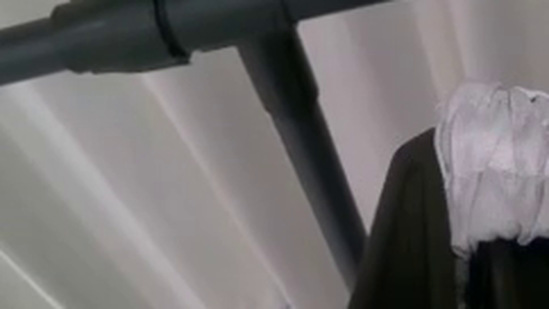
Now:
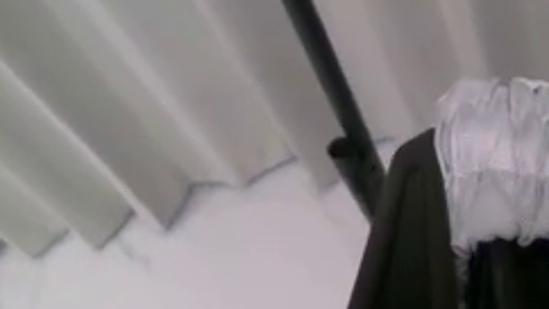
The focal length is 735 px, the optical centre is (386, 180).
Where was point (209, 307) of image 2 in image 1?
out of view
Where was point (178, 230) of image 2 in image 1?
out of view
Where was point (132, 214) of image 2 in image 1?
out of view
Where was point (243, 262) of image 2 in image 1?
out of view
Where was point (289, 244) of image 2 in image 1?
out of view
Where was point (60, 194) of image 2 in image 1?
out of view
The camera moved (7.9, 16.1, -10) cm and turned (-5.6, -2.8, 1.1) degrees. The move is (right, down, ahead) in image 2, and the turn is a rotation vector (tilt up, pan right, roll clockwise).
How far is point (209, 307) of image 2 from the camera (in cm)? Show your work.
In image 1: out of view, so can't triangulate
Depth ~ 146.4 cm
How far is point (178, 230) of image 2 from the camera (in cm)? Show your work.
In image 1: out of view, so can't triangulate
Depth ~ 160.2 cm
